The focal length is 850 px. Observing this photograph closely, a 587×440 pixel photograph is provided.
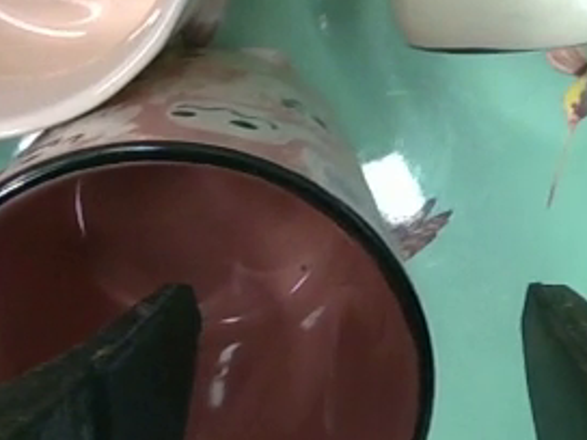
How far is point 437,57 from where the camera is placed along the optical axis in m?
0.241

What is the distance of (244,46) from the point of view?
0.238 metres

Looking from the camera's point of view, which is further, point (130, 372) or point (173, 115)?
point (173, 115)

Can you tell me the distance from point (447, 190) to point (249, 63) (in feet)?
0.244

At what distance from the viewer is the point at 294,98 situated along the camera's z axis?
0.197 metres

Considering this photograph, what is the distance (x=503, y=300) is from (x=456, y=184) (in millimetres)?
43

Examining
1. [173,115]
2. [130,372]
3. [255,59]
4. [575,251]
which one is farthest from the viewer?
[575,251]

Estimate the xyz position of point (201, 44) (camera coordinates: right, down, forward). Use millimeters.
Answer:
(-25, -48, 237)

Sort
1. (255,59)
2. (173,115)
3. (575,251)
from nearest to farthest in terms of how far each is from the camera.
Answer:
(173,115)
(255,59)
(575,251)

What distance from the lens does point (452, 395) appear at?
0.276 metres

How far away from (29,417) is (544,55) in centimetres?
19.3

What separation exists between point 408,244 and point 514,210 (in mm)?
34

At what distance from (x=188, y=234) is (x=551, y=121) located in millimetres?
111

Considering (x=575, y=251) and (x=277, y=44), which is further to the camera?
(x=575, y=251)

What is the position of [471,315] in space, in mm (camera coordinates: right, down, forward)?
(57, 30, 267)

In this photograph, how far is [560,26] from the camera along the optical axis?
0.482 ft

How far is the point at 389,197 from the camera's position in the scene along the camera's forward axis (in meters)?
0.253

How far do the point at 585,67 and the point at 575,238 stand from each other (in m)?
0.054

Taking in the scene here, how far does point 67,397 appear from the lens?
0.317 ft

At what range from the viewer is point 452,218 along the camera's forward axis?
25.6 cm

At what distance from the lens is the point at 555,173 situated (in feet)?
0.831

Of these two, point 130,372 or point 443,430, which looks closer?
point 130,372

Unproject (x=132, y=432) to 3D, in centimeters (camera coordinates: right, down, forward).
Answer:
(-2.0, 2.7, 11.3)
